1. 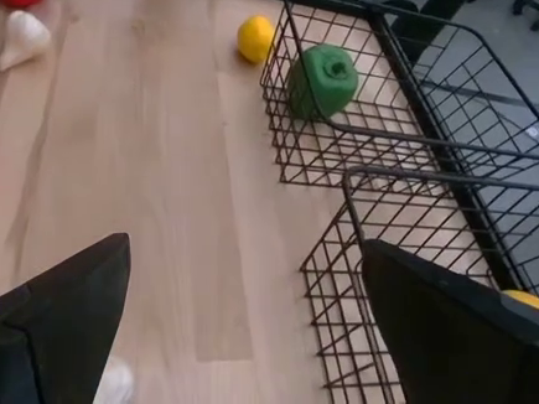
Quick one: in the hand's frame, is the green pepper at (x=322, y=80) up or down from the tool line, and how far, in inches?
You need 0.2 in up.

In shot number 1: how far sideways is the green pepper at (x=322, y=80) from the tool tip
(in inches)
Close to 4.5 in to the right.

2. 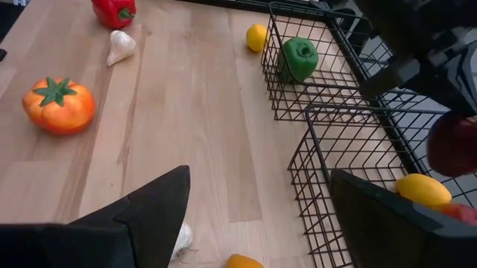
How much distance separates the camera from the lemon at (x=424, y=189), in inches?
I'd say 14.7 in.

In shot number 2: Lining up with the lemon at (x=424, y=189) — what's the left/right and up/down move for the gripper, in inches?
Shift it 10.9 in to the right and 6.0 in down.

